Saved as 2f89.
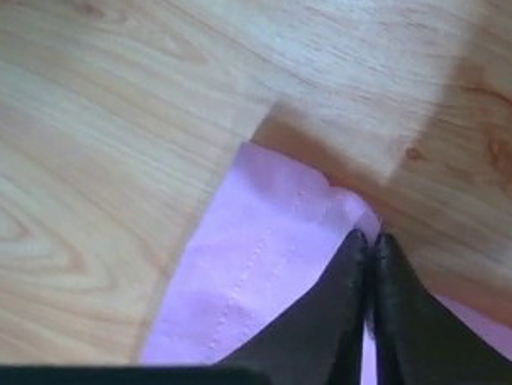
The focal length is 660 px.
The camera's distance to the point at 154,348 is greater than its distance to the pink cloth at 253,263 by 2.9 cm.
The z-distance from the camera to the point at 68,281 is 19.4 cm.
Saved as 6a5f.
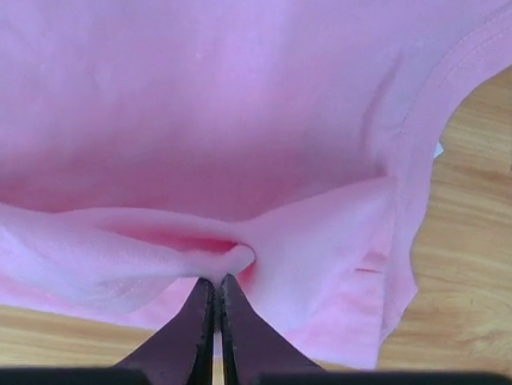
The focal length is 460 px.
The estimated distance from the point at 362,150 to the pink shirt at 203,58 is 9.1 cm.
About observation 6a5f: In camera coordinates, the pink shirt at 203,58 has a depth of 21.4 cm.
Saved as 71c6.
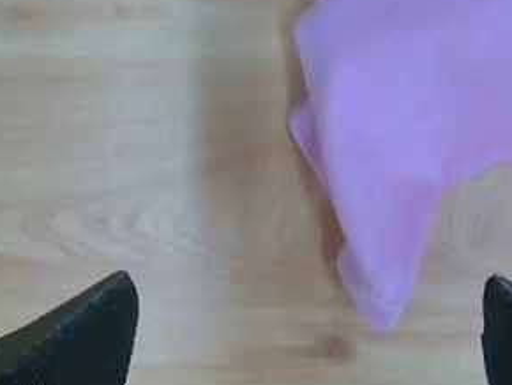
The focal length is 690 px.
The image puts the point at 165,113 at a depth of 27.2 cm.
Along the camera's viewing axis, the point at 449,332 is 28.3 cm out.
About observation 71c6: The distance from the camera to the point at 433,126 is 24.2 cm.
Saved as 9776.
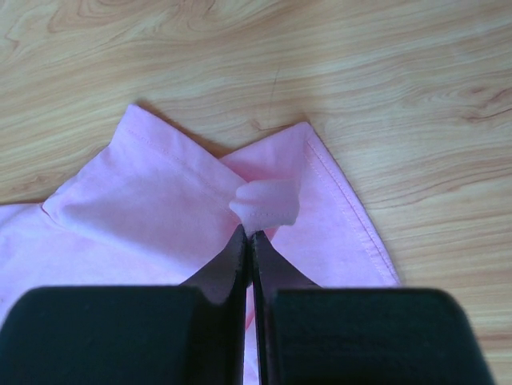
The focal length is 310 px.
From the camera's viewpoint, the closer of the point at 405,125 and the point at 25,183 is the point at 405,125.
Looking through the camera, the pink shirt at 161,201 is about 21.7 cm away.
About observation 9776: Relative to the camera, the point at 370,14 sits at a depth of 16.4 cm.
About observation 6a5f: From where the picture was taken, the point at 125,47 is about 20.6 cm away.
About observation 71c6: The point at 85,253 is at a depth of 28.2 cm.
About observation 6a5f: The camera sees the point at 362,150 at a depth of 24.1 cm.
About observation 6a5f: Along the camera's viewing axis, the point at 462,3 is 22.2 cm out.
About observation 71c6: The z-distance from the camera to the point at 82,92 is 27.1 cm.
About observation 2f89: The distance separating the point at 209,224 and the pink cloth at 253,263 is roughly 1.4 cm.
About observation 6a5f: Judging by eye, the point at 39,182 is 21.9 cm from the camera.
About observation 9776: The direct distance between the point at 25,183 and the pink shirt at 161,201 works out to 11.8 cm.
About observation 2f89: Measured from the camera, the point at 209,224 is 16.3 cm away.
